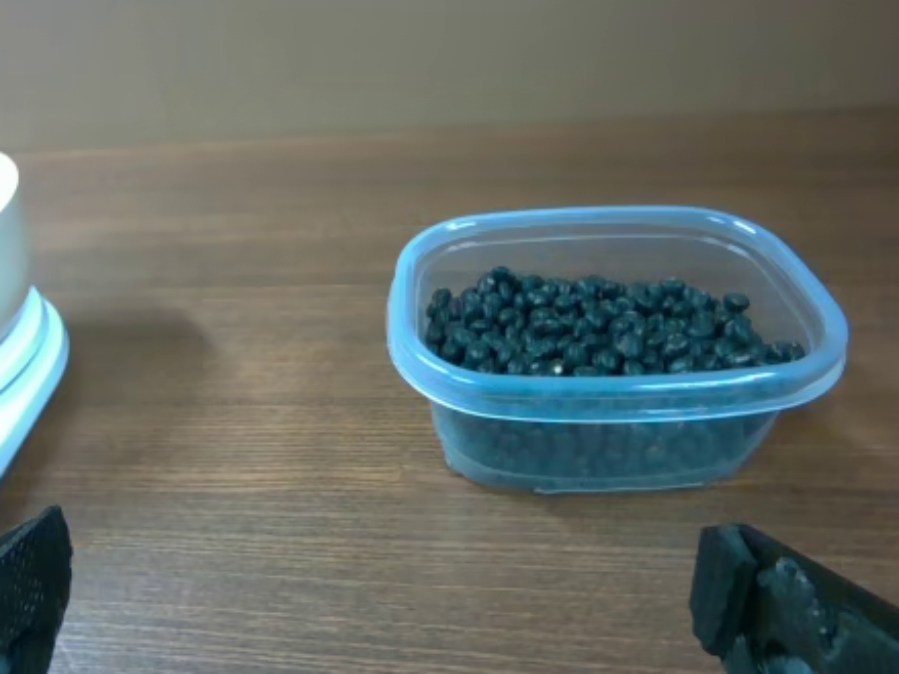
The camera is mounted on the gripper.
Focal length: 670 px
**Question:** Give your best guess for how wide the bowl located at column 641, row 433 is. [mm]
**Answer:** Roughly 154mm.

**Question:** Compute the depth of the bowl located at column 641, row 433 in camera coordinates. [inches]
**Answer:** The bowl located at column 641, row 433 sits about 9.1in away.

